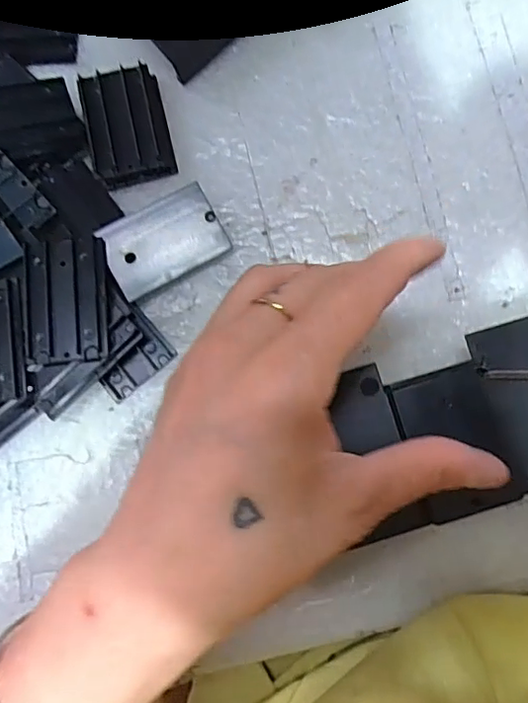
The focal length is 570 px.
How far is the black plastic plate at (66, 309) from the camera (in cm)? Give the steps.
Endpoints: (65, 238), (68, 362)
Actual size ≈ 5.5 cm
Size in pixels = √((68 − 65)² + (362 − 238)²) = 124 px
Depth = focal length × actual size ÷ size in pixels = 570 × 5.5 ÷ 124 = 25.3 cm
